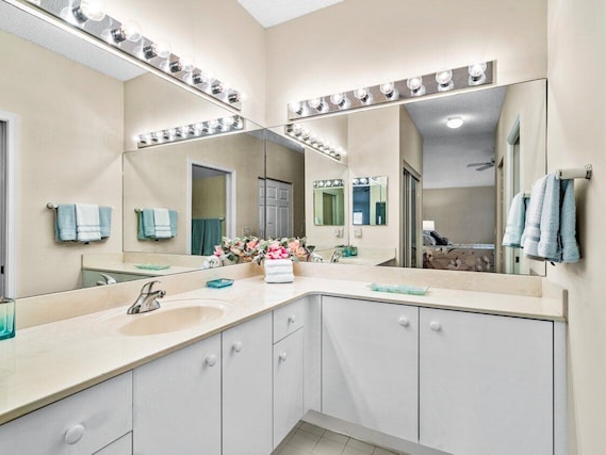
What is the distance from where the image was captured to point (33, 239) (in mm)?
1188

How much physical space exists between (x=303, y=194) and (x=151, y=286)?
1290 mm

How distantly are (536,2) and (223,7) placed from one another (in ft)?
5.94

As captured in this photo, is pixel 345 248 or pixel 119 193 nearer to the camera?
pixel 119 193

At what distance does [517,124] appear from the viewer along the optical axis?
1.81 m

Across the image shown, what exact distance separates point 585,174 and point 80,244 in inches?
71.5

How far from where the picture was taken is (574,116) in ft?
4.00

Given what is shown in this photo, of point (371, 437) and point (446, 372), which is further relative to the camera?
point (371, 437)

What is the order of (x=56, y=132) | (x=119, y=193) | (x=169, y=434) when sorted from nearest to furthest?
1. (x=169, y=434)
2. (x=56, y=132)
3. (x=119, y=193)

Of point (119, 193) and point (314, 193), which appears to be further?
point (314, 193)

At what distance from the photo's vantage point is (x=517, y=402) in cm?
144

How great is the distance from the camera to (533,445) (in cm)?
141

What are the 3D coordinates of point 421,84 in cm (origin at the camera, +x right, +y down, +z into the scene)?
(70, -84, 199)

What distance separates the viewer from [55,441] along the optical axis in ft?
2.49

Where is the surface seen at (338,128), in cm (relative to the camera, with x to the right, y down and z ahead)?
(24, -67, 228)

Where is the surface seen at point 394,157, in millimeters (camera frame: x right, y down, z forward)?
(574, -442, 2118)

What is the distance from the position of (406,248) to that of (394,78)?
1.07 meters

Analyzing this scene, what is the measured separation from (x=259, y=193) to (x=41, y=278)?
4.95 ft

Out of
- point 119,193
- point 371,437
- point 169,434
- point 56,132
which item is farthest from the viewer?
point 371,437

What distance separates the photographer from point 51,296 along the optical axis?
4.05ft

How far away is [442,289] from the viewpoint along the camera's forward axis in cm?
192

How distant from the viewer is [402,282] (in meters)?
2.06

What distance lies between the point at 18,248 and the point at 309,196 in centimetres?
167
